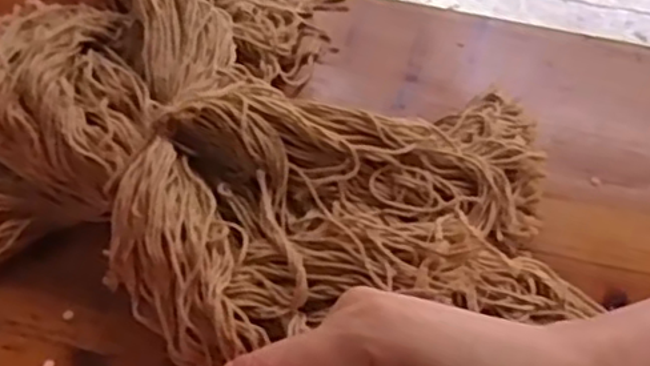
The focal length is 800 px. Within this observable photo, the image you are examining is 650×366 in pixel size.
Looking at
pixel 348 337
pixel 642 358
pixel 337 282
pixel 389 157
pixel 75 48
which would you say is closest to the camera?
pixel 348 337

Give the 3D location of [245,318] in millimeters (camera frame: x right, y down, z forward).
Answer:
(-35, 61, 358)

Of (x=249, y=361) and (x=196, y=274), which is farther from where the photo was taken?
(x=196, y=274)

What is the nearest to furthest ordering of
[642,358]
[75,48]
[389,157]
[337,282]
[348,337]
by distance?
[348,337] → [642,358] → [337,282] → [389,157] → [75,48]

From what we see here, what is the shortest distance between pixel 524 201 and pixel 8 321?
0.278 meters

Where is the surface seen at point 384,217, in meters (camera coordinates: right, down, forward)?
(0.030, 0.017, 0.395)

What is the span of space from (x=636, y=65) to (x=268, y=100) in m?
0.235

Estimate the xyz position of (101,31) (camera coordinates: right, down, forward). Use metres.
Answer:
(-0.132, -0.090, 0.490)

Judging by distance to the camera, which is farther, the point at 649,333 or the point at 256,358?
the point at 649,333

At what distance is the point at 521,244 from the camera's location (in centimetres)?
41.1

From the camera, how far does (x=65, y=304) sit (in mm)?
432

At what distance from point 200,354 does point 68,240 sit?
5.20 inches

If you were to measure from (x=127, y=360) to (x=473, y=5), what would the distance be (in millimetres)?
1238

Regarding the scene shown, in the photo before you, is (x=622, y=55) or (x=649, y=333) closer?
(x=649, y=333)

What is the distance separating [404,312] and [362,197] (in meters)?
0.173

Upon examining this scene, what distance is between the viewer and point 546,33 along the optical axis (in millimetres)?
506

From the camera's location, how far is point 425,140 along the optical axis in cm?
40.9

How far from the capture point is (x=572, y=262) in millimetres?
414

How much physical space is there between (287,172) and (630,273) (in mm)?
186

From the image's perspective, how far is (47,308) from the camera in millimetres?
431

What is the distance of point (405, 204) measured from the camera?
402mm

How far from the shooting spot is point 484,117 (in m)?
0.448

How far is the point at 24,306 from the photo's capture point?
0.433 meters
